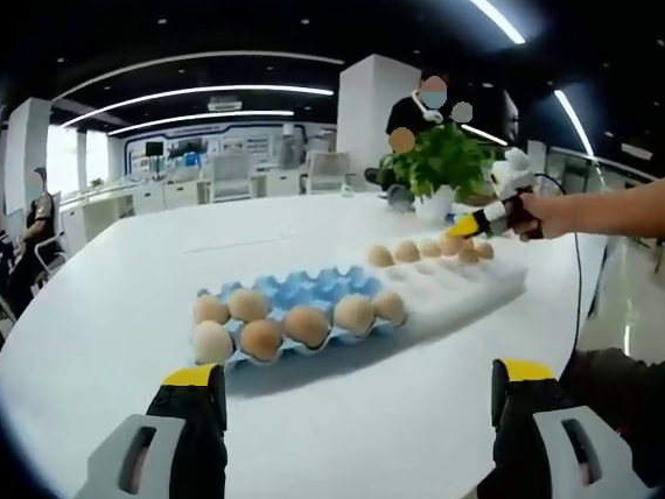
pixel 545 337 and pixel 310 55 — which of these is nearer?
pixel 545 337

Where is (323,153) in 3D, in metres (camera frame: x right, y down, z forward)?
(-0.117, -1.127, 2.756)

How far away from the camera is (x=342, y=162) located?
9.523ft

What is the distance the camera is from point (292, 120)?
5872 mm

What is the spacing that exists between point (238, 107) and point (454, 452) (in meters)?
6.985

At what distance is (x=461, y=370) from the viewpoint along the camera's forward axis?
213mm

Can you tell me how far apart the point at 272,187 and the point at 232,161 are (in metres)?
0.558

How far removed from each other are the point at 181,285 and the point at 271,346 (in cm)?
26.7

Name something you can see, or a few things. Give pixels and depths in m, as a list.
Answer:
- egg tray (312, 287): 0.303 m
- white tray (487, 287): 0.317 m
- bare white table (358, 433): 0.159 m

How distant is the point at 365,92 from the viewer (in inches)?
119.73

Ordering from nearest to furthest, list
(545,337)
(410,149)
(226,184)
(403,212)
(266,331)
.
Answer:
(266,331)
(545,337)
(410,149)
(403,212)
(226,184)

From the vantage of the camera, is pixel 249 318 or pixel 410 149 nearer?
pixel 249 318

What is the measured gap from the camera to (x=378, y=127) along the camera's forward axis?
312.3 cm

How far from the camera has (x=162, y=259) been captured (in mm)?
461

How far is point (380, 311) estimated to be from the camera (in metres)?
0.247

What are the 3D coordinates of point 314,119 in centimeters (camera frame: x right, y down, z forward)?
(-52.7, -336.9, 580.3)

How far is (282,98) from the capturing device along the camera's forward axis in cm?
542.2

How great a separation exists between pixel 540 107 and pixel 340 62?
3.843m
